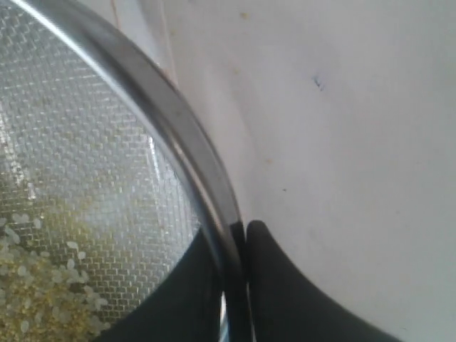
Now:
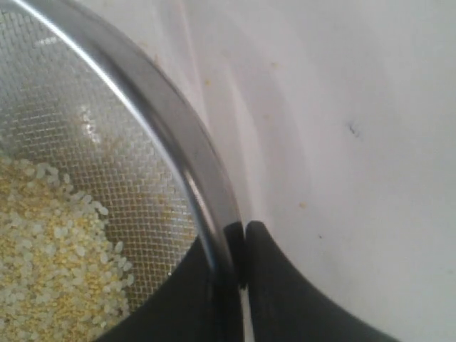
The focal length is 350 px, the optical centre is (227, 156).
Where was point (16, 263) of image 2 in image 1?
out of view
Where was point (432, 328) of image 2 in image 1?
[384, 269]
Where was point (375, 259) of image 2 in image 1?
[335, 209]
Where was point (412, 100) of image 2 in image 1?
[371, 55]
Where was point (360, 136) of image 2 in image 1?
[325, 90]
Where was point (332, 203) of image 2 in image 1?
[297, 157]
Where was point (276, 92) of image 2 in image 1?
[246, 45]
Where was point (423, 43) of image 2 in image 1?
out of view
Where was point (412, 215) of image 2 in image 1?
[369, 164]
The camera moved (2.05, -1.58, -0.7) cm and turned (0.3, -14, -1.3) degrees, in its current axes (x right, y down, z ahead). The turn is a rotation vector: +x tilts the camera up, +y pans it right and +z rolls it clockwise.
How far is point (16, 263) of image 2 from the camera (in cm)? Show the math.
In image 1: out of view, so can't triangulate
Depth ≈ 14.4 cm
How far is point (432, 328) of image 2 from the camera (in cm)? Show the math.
In image 1: (384, 269)
Lens distortion: small
Without the rotation = (384, 269) rotated by (-0.3, 14, 1.3) degrees = (499, 294)
Disparity in x = 499 − 432 = 67 px
Pixels from centre = 499 − 227 = 272 px
Depth = (focal length × move right − pixels from centre × move ahead) ÷ disparity = (350 × 2.05 − 272 × (-0.7)) ÷ 67 = (717.5 − (-190.4)) ÷ 67 = 907.9 ÷ 67 = 13.6 cm
